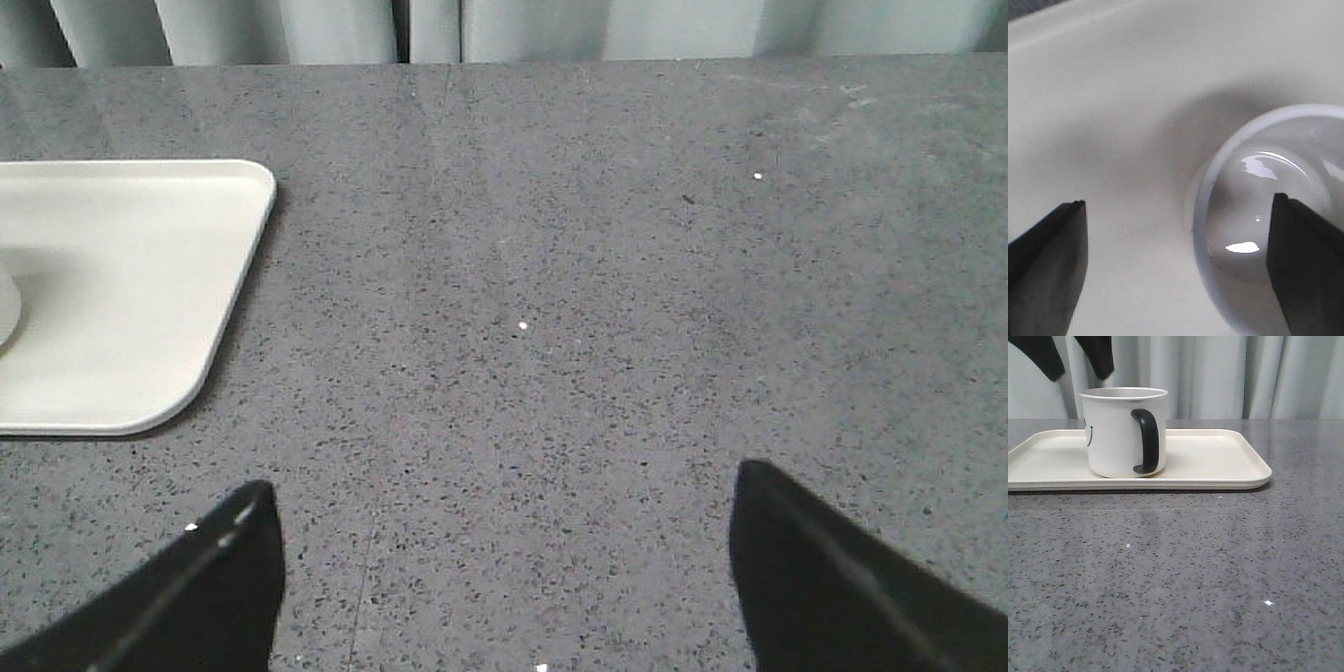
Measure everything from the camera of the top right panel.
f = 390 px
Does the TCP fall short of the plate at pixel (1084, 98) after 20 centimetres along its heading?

no

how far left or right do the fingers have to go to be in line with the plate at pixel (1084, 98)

left by 0.052 metres

